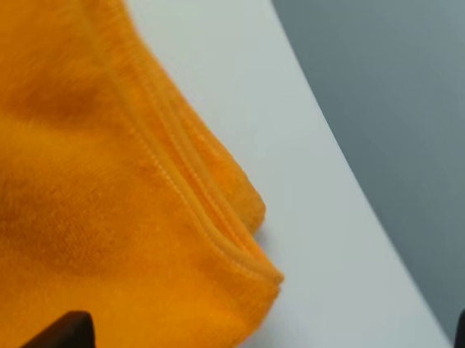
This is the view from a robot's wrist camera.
Prompt: What's the left-right and up-down distance between where the gripper is pointing and the towel at x=83, y=161 in m?
Response: 0.074 to the left and 0.005 up

Prompt: Tell me whether the jaws would still fall short of the towel at x=83, y=161 once pushed 0.2 m along their axis. Return a boolean.
Response: False

